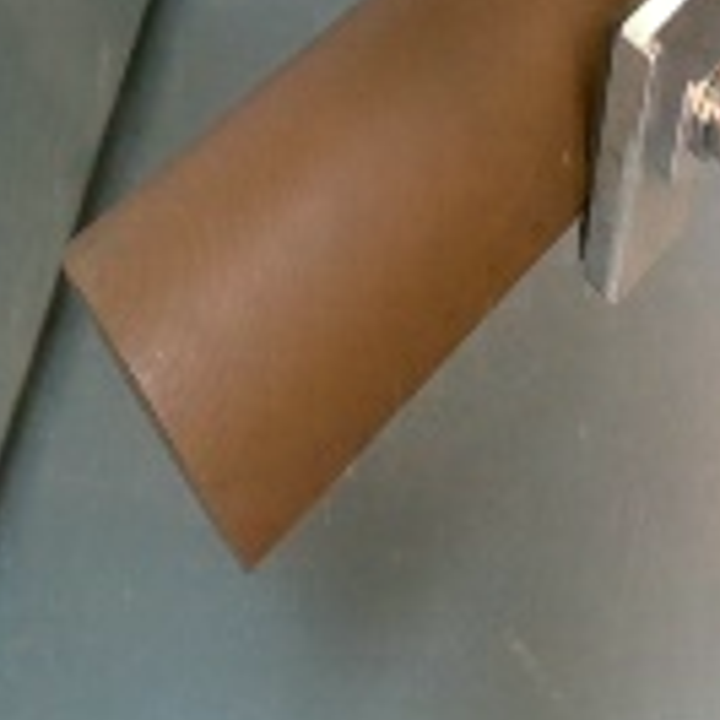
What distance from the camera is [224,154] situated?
12.6 centimetres

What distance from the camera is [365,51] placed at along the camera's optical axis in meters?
0.131

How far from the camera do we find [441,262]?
12.8cm

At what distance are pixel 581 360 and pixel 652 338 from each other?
0.019m

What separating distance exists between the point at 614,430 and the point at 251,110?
118 millimetres

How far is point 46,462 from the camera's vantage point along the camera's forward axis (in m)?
0.229

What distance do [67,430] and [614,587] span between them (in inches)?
5.59

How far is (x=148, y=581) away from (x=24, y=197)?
89mm

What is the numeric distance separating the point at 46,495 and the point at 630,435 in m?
0.147

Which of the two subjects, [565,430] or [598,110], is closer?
[598,110]

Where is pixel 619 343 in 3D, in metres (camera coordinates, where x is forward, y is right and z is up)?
(0.216, 0.068, 0.003)

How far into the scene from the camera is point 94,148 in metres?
0.259

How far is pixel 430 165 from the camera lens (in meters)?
0.126

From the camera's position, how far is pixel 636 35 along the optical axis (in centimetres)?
11.3

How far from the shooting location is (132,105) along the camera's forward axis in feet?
0.908

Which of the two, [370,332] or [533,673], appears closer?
[370,332]

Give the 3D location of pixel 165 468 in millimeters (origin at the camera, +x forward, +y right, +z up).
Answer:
(223, -48, -20)

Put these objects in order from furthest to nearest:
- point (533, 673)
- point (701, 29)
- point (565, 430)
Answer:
point (565, 430) → point (533, 673) → point (701, 29)

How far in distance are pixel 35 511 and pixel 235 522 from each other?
0.396ft

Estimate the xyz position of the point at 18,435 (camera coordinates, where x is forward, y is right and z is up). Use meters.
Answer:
(0.234, -0.088, -0.015)

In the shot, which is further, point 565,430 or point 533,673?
point 565,430

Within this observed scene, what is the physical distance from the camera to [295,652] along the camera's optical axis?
198 millimetres

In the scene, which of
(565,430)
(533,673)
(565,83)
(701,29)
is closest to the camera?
(701,29)
